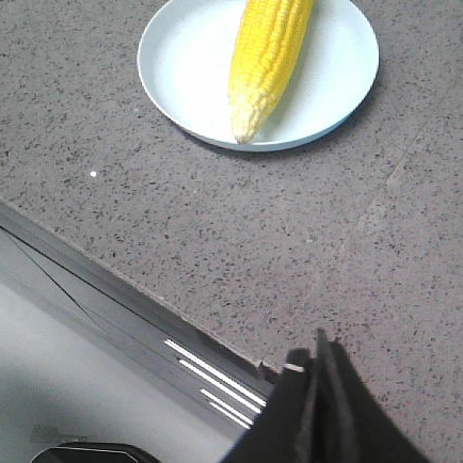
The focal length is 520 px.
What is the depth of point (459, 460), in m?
0.290
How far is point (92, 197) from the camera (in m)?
0.363
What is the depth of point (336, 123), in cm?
37.6
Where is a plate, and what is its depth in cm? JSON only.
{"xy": [186, 48], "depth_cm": 42.9}
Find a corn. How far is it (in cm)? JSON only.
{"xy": [273, 26], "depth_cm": 37.6}
